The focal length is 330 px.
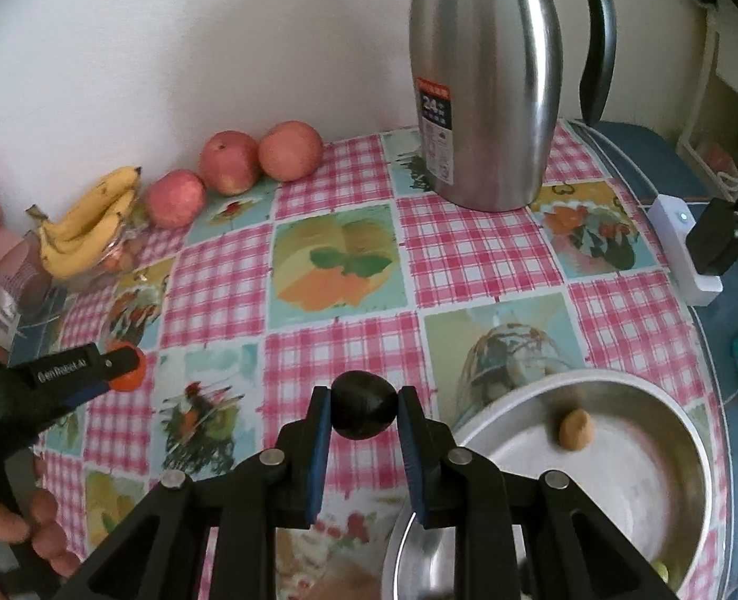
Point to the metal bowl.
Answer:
[690, 457]

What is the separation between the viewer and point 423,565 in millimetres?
145

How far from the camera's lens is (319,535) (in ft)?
0.567

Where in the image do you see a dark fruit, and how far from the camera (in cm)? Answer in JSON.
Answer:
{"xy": [363, 411], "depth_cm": 11.1}

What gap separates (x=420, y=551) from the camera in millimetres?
148

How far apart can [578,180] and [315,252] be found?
0.286 m

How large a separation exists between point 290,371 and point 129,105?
0.383 metres

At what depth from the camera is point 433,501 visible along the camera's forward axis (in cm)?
6.6

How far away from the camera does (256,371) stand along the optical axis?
9.49 inches

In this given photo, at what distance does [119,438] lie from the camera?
0.752 ft

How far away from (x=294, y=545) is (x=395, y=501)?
0.256 feet

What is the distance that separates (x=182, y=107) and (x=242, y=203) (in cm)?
15.3

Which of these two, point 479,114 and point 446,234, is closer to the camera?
point 479,114

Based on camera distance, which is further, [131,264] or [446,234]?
[131,264]

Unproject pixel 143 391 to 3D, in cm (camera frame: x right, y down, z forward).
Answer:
(-22.0, 8.7, 25.1)

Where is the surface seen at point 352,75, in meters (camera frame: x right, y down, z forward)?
(-0.017, -0.256, 0.304)

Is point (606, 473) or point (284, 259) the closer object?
point (606, 473)

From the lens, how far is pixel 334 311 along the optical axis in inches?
9.95

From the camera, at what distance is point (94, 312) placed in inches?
12.58
